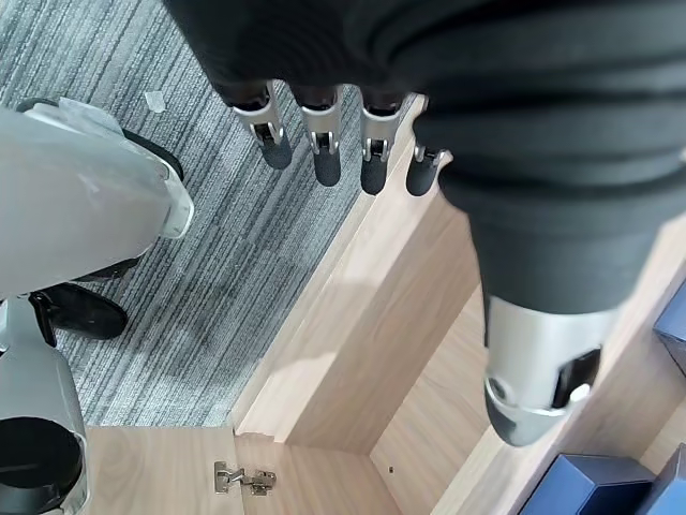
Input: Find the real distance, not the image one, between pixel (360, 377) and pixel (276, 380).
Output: 165 millimetres
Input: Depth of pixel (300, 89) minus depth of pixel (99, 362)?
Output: -407 millimetres
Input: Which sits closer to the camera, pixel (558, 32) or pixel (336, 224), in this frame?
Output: Pixel (558, 32)
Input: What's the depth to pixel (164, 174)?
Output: 241 millimetres
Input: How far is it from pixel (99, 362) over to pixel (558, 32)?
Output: 665 millimetres
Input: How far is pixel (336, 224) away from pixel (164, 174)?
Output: 367 millimetres
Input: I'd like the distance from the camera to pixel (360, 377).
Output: 648 millimetres
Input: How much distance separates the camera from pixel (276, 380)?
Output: 579 millimetres
